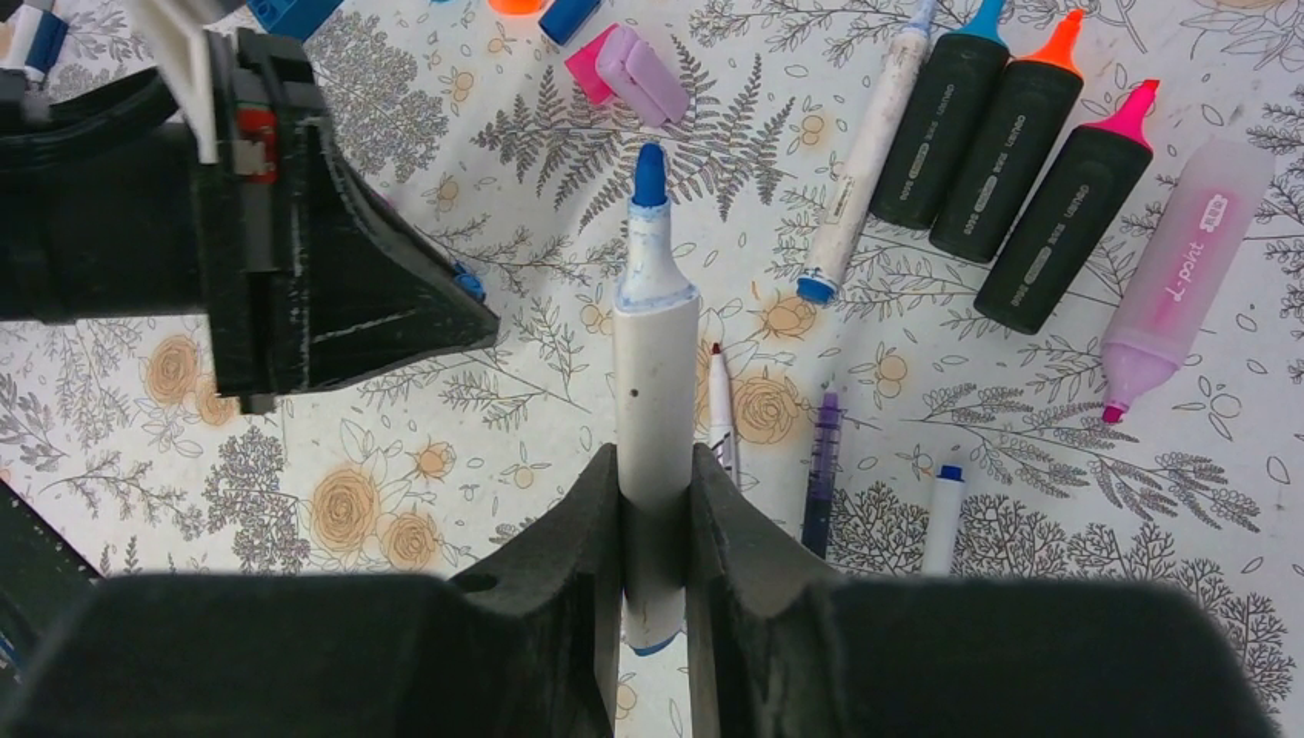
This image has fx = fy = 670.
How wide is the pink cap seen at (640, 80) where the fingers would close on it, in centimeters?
It measures about 2.2 centimeters.
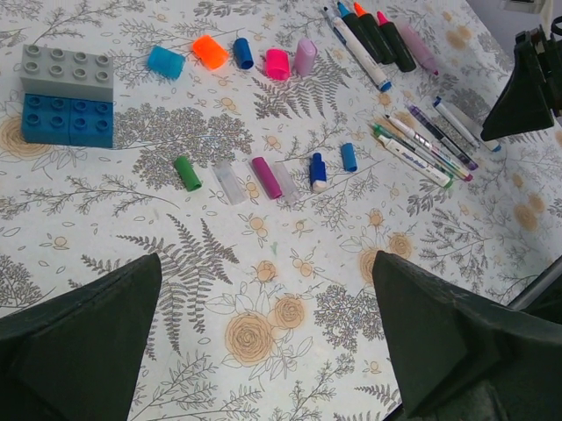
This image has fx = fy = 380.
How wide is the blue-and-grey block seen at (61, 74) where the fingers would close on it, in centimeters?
It measures about 3.7 centimeters.
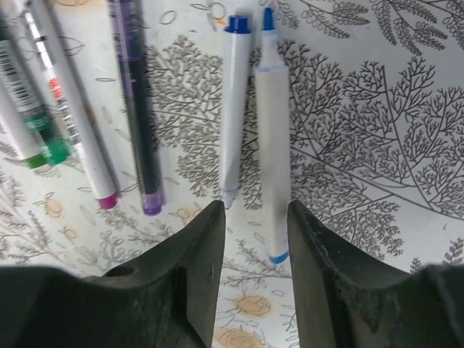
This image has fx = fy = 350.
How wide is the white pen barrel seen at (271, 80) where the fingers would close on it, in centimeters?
It measures about 1.3 centimeters.
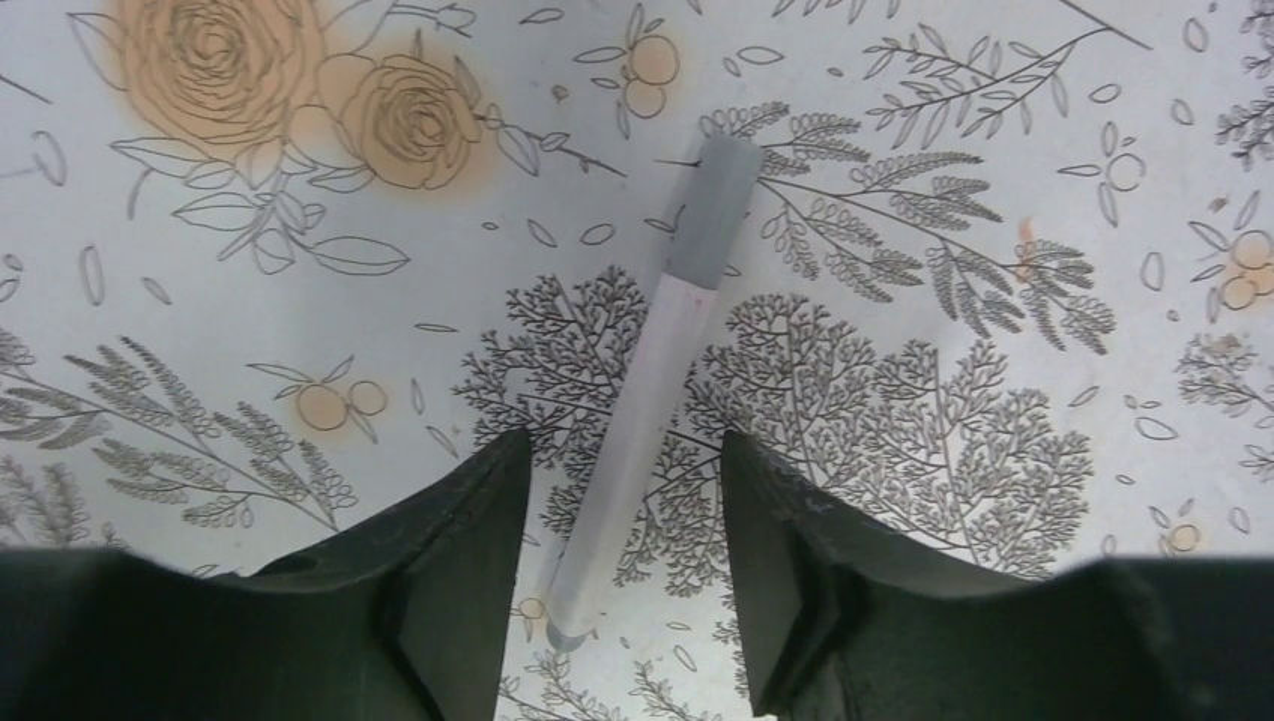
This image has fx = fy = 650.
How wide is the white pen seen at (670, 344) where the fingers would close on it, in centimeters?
It measures about 1.3 centimeters.
